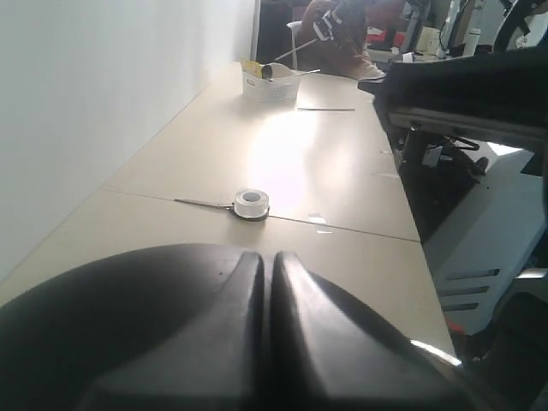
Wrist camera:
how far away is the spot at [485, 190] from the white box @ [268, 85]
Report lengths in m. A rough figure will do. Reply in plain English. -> Measured point to point, the white box @ [268, 85] and the spot at [485, 190] are 0.7 m apart.
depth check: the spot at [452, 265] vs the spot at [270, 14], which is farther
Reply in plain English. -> As for the spot at [452, 265] and the spot at [270, 14], the farther away is the spot at [270, 14].
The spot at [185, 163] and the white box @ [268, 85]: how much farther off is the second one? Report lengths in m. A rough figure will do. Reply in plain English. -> Compared with the spot at [185, 163], the white box @ [268, 85] is farther from the lens by 0.4 m.
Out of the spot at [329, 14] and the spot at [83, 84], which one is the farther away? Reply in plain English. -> Of the spot at [329, 14] and the spot at [83, 84], the one with the larger depth is the spot at [329, 14].
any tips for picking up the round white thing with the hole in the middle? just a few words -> grip it gently by its sides
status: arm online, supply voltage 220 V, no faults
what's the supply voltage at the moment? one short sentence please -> the supply voltage is 220 V.
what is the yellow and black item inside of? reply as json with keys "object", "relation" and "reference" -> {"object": "yellow and black item", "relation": "in", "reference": "white basket"}
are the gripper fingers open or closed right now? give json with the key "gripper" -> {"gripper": "closed"}
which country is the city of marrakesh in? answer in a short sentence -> marrakesh is in morocco.
